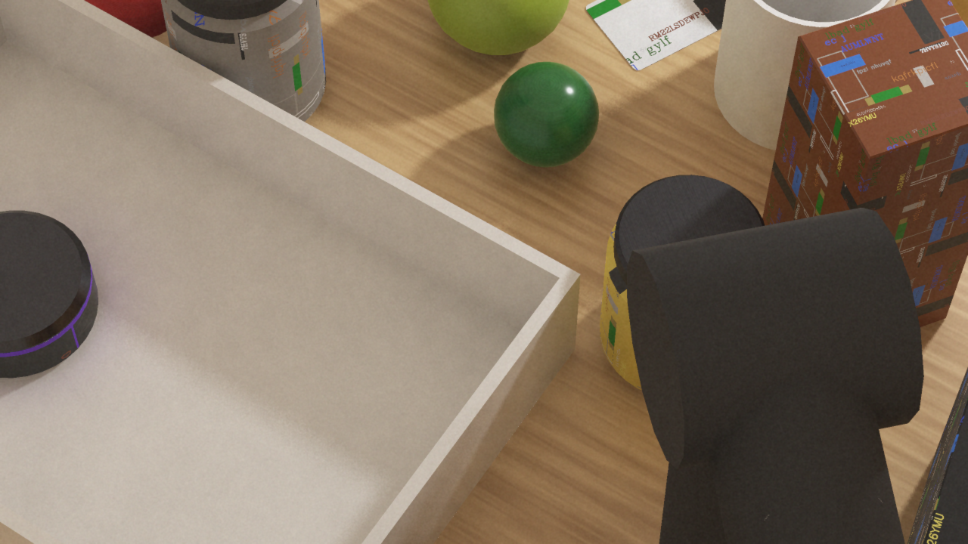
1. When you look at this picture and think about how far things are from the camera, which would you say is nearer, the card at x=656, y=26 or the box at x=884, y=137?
box
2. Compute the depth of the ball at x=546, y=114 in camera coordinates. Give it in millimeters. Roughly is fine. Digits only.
1199
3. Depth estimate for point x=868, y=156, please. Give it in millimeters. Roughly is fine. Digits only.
1019
